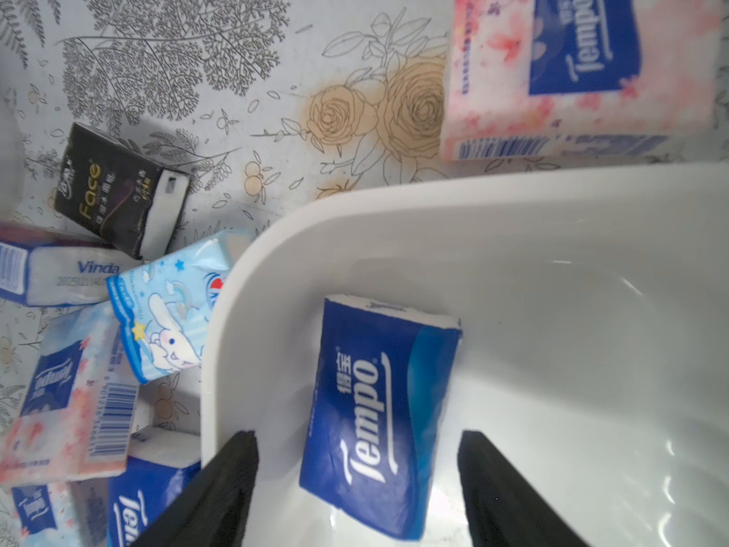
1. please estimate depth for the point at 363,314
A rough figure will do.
Approximately 11 centimeters
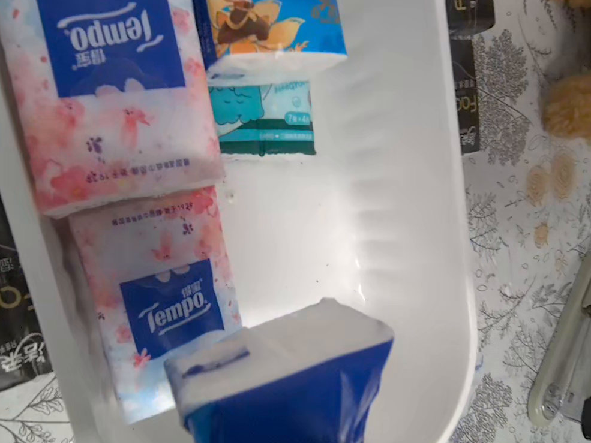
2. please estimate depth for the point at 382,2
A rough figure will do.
Approximately 19 centimeters
